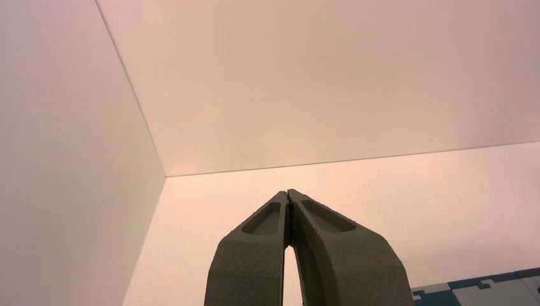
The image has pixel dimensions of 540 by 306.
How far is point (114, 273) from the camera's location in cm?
48.6

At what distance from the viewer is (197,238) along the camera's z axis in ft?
1.882

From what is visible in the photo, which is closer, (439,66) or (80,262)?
(80,262)

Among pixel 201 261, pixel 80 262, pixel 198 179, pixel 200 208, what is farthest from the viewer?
pixel 198 179

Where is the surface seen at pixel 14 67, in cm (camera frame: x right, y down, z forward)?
(-30.4, -10.2, 32.7)

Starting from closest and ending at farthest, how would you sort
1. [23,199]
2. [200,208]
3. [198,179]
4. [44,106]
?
[23,199]
[44,106]
[200,208]
[198,179]

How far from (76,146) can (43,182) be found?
7.5 cm

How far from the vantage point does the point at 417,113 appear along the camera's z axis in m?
0.634

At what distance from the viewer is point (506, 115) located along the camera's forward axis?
0.649 meters

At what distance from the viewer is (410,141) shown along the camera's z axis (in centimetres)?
68.5

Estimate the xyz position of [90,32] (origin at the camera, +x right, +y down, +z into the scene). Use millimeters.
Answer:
(-300, -202, 456)

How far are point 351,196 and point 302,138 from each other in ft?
0.571

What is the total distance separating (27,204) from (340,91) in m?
0.554

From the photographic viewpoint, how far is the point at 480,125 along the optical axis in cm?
66.3

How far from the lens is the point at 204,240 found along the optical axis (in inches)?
22.39

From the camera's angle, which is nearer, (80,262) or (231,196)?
(80,262)

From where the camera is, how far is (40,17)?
366 millimetres

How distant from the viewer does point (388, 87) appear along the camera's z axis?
1.936ft

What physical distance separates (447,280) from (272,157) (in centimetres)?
42.8

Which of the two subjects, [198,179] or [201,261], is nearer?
[201,261]

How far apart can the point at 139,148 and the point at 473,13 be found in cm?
71.0

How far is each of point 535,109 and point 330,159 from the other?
49.0cm

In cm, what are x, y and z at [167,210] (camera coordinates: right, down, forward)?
(-23.6, 13.1, 63.7)
